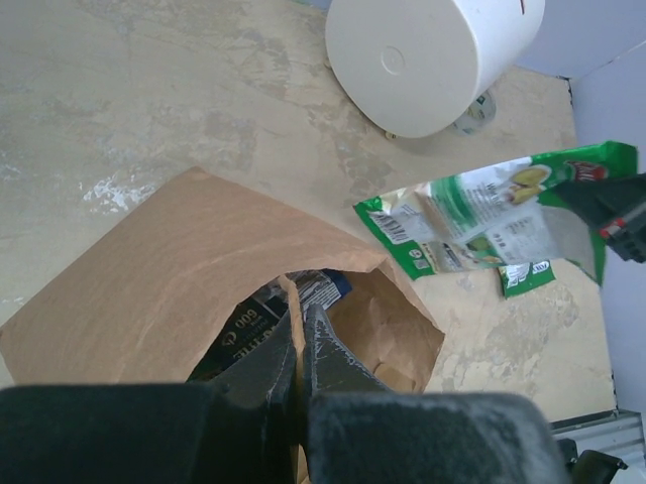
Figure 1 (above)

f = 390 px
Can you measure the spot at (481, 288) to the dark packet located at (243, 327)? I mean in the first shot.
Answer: 52.3 cm.
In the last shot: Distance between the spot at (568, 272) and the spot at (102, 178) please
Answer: 82.0 cm.
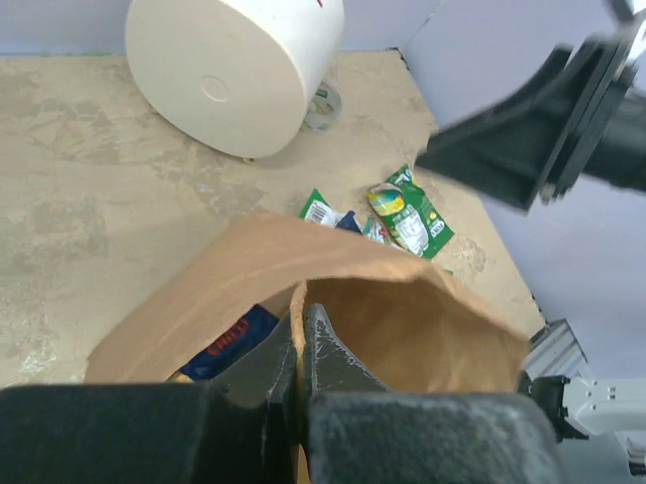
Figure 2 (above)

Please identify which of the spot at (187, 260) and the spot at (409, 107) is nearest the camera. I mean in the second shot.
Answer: The spot at (187, 260).
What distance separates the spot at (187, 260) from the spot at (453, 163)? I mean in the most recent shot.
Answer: 38.3 cm.
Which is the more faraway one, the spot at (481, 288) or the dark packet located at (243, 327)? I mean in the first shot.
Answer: The spot at (481, 288).
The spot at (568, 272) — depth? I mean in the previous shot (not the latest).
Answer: 77.2 cm.
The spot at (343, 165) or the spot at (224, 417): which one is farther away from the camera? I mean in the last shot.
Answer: The spot at (343, 165).
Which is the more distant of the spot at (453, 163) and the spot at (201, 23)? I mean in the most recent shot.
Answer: The spot at (201, 23).
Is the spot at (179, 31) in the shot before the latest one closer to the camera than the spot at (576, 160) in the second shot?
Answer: No.
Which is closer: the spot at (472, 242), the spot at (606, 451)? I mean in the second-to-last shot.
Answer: The spot at (472, 242).
